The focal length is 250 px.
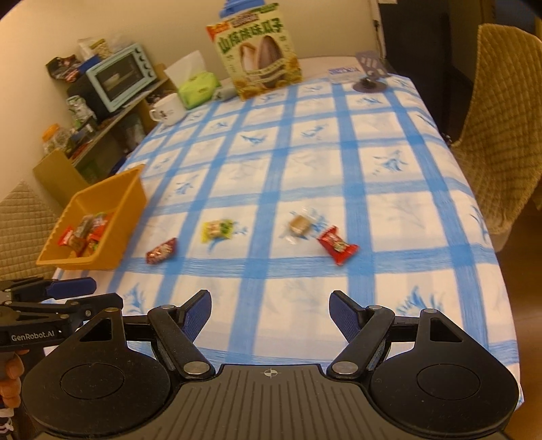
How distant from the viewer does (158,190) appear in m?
0.465

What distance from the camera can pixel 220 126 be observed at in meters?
0.561

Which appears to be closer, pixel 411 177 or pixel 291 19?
pixel 411 177

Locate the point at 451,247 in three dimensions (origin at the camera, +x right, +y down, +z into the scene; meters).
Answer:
(0.197, 0.014, 0.226)

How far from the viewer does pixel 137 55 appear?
1.053 meters

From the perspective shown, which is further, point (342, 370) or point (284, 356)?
point (284, 356)

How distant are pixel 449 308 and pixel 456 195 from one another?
0.156 meters

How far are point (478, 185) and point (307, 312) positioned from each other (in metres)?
0.787

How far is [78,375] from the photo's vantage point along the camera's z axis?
0.139 feet

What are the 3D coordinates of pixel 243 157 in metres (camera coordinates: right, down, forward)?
(-0.049, -0.136, 0.438)

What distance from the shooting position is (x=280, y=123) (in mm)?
479

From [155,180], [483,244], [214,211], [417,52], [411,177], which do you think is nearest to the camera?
[483,244]

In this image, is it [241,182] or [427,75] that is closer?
[241,182]

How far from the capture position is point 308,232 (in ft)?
0.973

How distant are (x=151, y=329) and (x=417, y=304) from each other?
22.5 centimetres

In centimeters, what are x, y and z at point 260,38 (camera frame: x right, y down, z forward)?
(-2.5, -49.2, 49.8)

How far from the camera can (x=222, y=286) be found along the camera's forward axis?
0.284 metres

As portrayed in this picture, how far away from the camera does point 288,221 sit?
31.6cm

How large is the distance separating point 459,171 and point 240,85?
557mm

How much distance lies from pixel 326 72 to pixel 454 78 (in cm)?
60.7

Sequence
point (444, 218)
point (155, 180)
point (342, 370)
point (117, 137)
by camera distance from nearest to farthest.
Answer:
point (342, 370) < point (444, 218) < point (155, 180) < point (117, 137)

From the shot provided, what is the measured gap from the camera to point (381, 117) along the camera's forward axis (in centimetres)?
40.3

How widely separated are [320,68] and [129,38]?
4.121 feet
